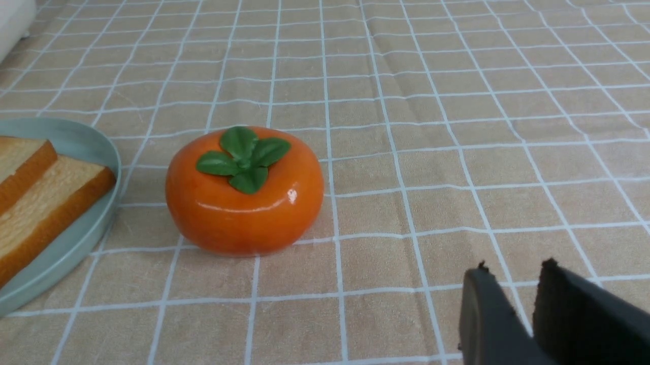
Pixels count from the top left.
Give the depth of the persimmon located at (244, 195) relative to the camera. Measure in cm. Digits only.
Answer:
24.3
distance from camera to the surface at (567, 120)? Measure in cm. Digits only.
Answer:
36.7
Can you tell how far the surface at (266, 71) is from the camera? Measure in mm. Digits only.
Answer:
440
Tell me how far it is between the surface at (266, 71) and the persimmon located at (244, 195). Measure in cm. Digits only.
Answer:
23.0
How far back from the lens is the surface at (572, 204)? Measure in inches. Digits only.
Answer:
11.9
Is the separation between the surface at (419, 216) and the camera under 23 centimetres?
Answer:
No.
